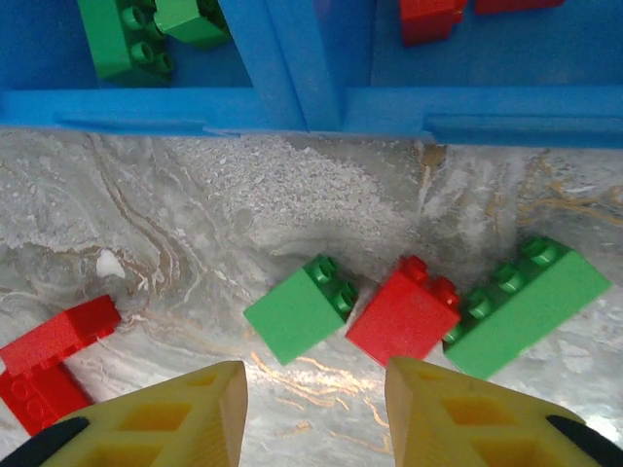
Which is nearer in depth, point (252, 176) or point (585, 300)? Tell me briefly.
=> I'd say point (585, 300).
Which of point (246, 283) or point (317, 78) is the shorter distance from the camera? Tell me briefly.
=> Going with point (317, 78).
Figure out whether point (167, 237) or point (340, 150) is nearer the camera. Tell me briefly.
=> The nearer one is point (340, 150).
